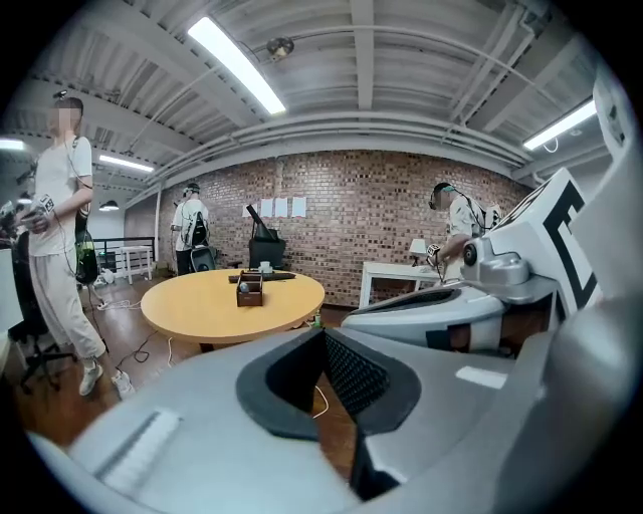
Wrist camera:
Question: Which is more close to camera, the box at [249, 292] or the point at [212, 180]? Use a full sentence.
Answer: In the depth comparison of the box at [249, 292] and the point at [212, 180], the closer one is the box at [249, 292].

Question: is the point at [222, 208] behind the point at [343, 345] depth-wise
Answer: Yes

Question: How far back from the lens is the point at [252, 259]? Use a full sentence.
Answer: The point at [252, 259] lies at roughly 1.95 meters from the camera.

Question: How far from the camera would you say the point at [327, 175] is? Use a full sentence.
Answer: Measured from the camera, the point at [327, 175] is 2.06 meters away.

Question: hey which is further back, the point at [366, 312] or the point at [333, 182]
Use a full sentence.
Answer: Between the point at [366, 312] and the point at [333, 182], the one lying at greater depth is the point at [333, 182].

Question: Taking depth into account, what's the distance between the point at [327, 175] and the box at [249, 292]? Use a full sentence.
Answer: The distance separating the point at [327, 175] and the box at [249, 292] is roughly 2.03 meters.

